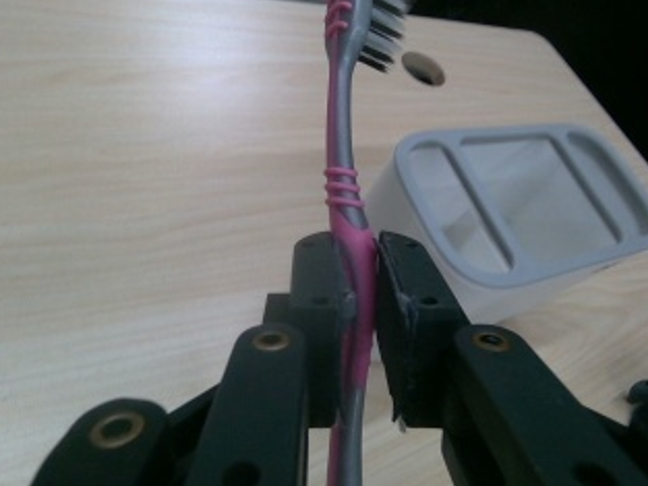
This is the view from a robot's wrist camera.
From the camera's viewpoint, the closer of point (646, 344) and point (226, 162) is point (226, 162).
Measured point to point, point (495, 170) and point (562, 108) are 333 mm apart.
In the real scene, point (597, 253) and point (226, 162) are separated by 216 mm, point to point.
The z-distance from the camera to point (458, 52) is 489 mm.
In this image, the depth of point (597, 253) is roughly 197 mm.
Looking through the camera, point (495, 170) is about 247 mm away.
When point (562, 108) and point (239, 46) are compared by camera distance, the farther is point (562, 108).
